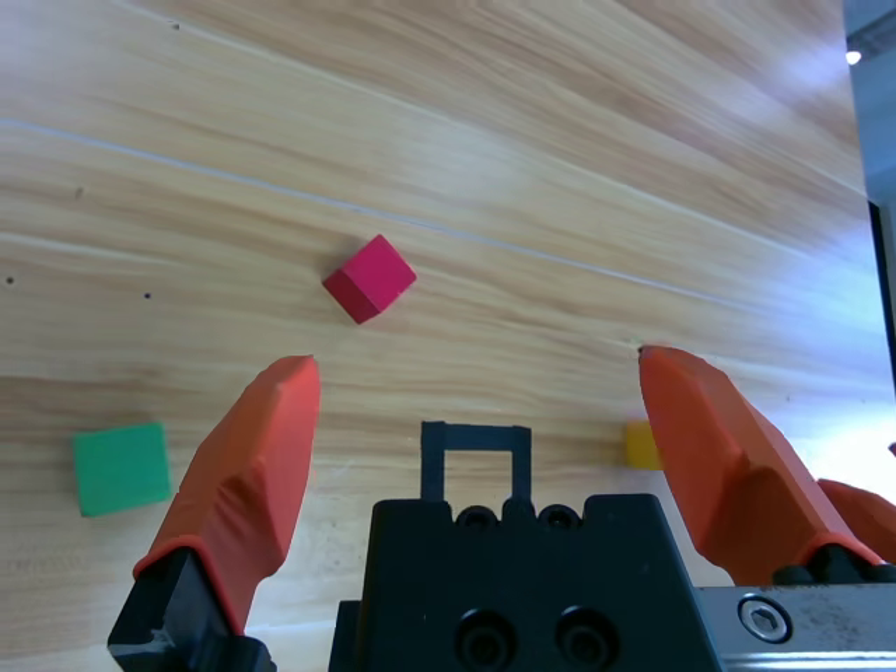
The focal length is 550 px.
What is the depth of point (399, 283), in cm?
37.2
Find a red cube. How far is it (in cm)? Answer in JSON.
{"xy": [374, 276], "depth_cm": 36.3}
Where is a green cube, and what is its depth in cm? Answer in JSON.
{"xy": [119, 462], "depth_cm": 27.4}
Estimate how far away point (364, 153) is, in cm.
42.1
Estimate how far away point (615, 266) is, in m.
0.543
